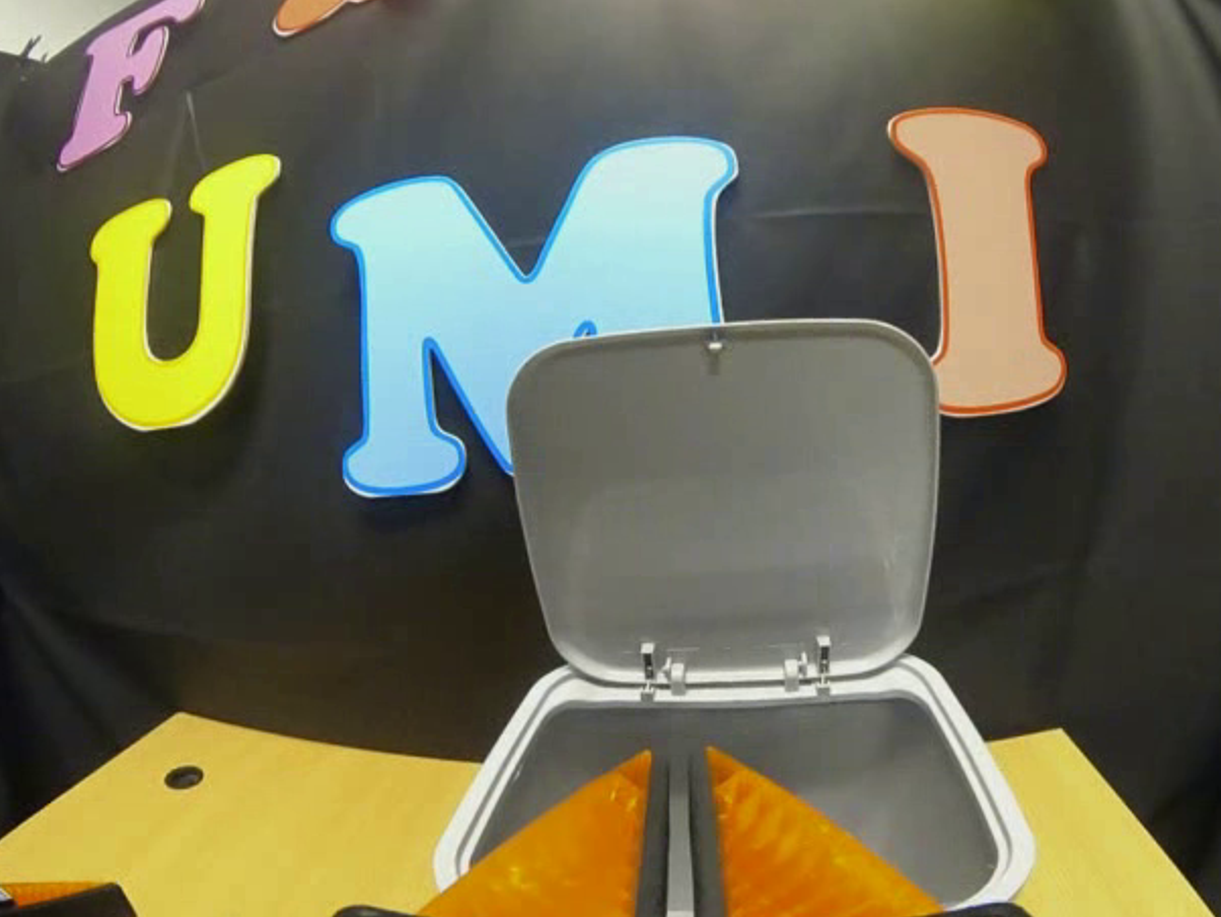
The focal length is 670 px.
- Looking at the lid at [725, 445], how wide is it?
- 17.5 cm wide.
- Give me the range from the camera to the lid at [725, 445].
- Roughly 26.1 cm from the viewpoint.
